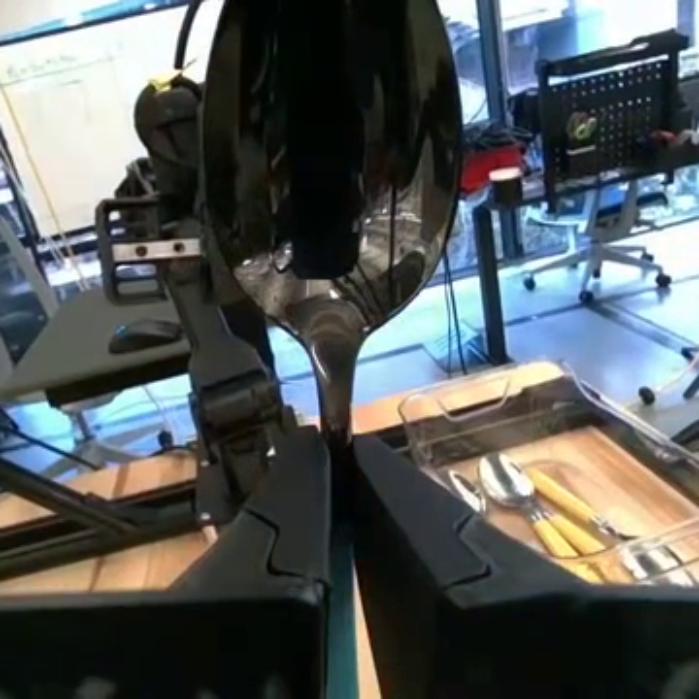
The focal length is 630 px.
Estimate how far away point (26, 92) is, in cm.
297.1
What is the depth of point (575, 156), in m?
2.099
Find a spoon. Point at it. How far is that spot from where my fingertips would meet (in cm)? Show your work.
Where the fingertips would meet: pixel (352, 455), depth ≈ 10.9 cm
Spoon: pixel (332, 99), depth ≈ 9.7 cm
Forward = object depth - fingertip depth = 9.7 - 10.9 = -1.2 cm
Right of the fingertips ≈ -0.4 cm
Down from the fingertips ≈ -5.7 cm
Total distance = √(forward² + right² + down²) = √((-1.2)² + (-0.4)² + (-5.7)²) = 5.8 cm
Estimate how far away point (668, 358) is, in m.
2.496
